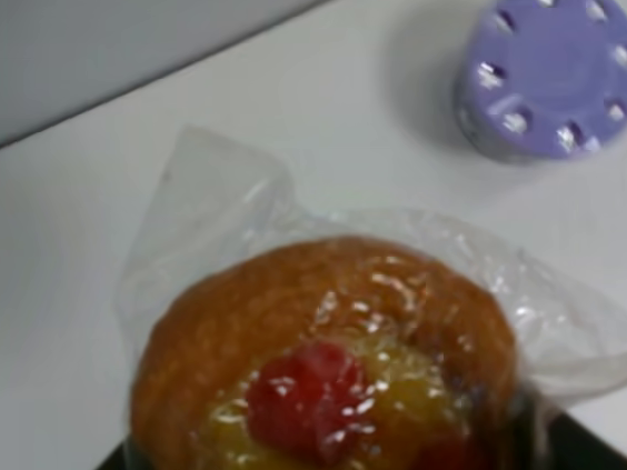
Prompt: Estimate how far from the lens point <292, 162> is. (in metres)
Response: 0.27 m

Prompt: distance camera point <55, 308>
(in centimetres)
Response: 26 cm

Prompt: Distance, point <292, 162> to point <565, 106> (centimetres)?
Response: 11 cm

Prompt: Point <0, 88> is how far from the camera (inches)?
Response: 10 in

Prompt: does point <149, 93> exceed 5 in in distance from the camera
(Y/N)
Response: Y

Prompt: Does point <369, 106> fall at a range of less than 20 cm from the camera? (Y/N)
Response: N

